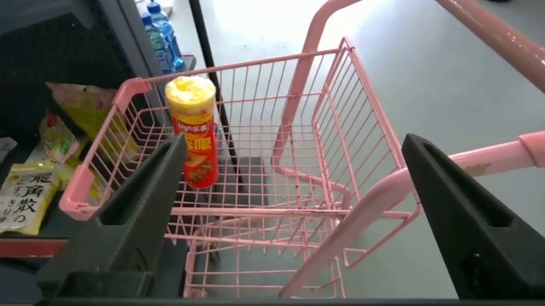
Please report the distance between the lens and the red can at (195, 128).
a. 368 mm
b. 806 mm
a
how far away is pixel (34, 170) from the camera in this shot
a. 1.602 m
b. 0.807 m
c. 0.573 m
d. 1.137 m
c
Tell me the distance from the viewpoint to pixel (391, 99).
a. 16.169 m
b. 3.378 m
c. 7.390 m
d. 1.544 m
d
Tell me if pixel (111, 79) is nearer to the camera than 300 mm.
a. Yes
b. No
b
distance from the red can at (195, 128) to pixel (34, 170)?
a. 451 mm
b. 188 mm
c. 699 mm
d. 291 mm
a
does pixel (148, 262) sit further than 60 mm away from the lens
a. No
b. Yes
b
